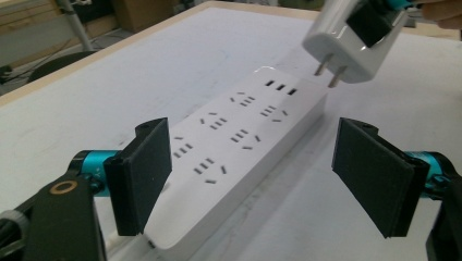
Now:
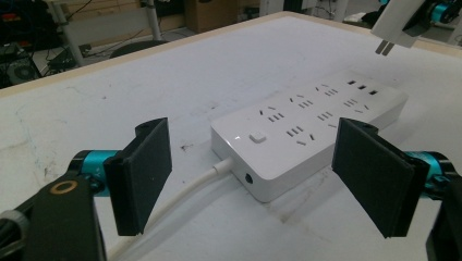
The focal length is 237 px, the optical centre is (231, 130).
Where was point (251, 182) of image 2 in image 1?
[155, 247]
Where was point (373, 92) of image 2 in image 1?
[292, 92]
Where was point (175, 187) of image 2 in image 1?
out of view
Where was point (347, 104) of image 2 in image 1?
[264, 114]
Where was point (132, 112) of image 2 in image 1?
[17, 172]
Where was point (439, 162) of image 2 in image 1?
on the gripper
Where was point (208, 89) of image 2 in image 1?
[117, 118]
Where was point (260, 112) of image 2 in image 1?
hidden
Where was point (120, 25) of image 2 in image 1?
[38, 39]
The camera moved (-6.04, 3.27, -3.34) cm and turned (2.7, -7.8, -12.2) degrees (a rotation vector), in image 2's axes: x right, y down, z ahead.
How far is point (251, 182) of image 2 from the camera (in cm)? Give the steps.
Match in image 1: (155, 247)
Lens distortion: small
Corrected for the turn = (155, 247) rotated by (-2.7, 7.8, 12.2) degrees = (164, 241)
Parallax in x = 164 - 251 = -87 px
Pixels from centre = 164 - 231 = -67 px
Depth = (focal length * move right - pixels from centre * move ahead) / parallax = (237 * (-6.04) - (-67) * (-3.34)) / (-87) = (-1431.48 - 223.78) / (-87) = -1655.26 / (-87) = 19.0 cm
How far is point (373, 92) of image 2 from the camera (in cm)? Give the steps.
Match in image 1: (292, 92)
Lens distortion: small
Corrected for the turn = (292, 92) rotated by (-2.7, 7.8, 12.2) degrees = (333, 120)
Parallax in x = 333 - 373 = -40 px
Pixels from centre = 333 - 231 = 102 px
Depth = (focal length * move right - pixels from centre * move ahead) / parallax = (237 * (-6.04) - 102 * (-3.34)) / (-40) = (-1431.48 - (-340.68)) / (-40) = -1090.8 / (-40) = 27.3 cm
